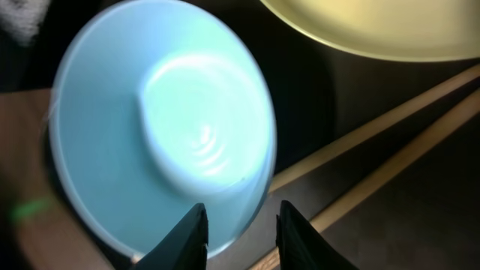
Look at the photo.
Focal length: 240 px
If you want to line up with the bowl seen at (161, 127), is it a left or a right move?
Left
Should you shift left or right to be lined up with the chopsticks seen at (390, 166)?
Right
In the wrist image, what vertical offset does the bowl seen at (161, 127) have from the end effector's pointing axis?
0.3 in up
If I'm looking through this camera, how far away is the bowl seen at (161, 127)?
Approx. 6.2 in
What depth would a depth sensor at the camera report for the chopsticks seen at (390, 166)?
Approx. 4.7 in
